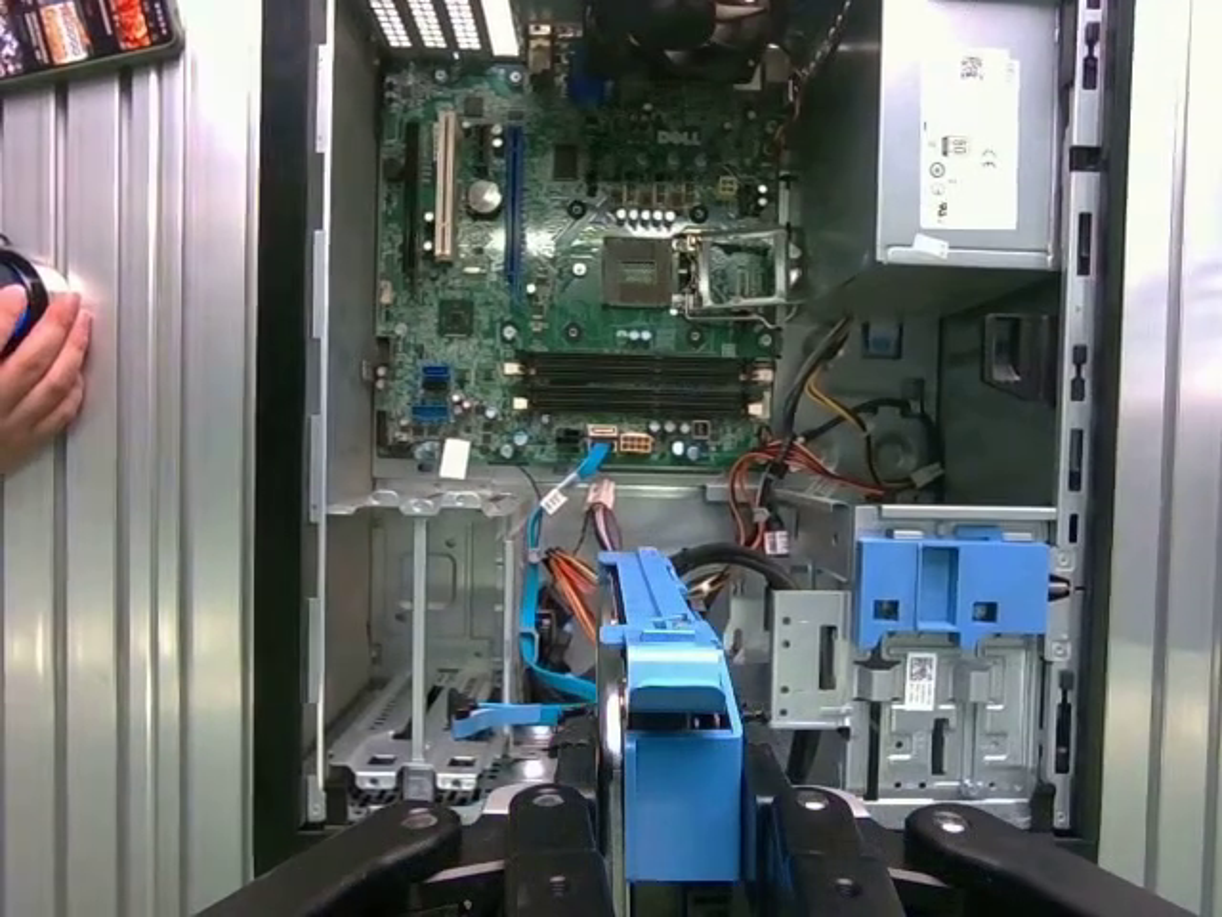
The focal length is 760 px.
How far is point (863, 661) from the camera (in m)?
0.326
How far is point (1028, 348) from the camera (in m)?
0.329
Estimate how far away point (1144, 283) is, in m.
0.489
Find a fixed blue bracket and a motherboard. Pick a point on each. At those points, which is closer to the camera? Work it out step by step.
Fixed blue bracket: at (974, 587), depth ≈ 31.8 cm
Motherboard: at (587, 247), depth ≈ 46.2 cm
Comparison: 31.8 < 46.2
Closer to the camera: fixed blue bracket
